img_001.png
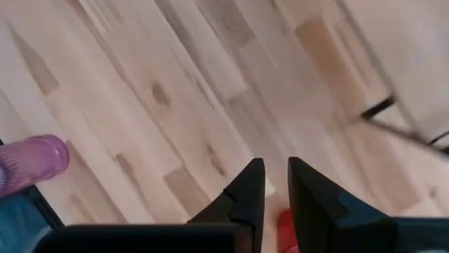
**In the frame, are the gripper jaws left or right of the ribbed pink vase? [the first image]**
Right.

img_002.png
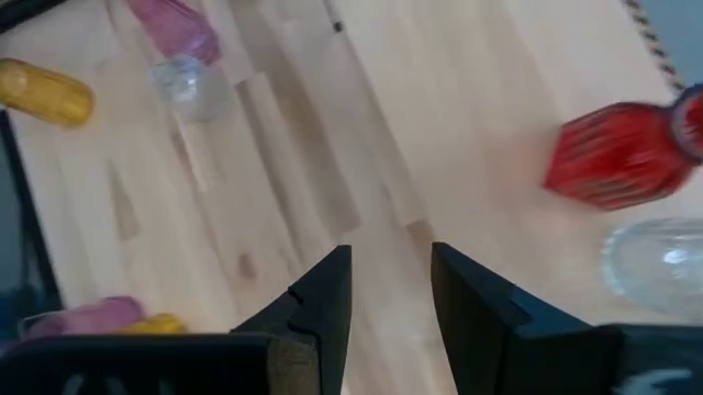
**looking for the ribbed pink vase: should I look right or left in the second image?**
Left.

